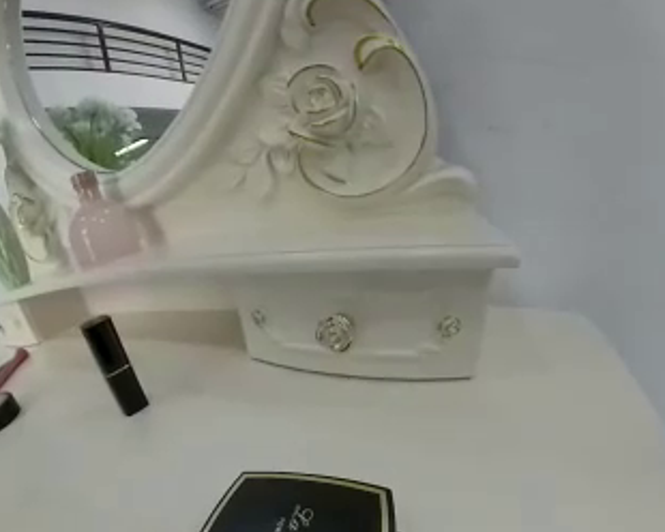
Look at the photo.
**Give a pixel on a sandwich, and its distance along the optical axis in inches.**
not found

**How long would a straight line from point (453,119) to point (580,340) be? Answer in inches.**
8.2 in

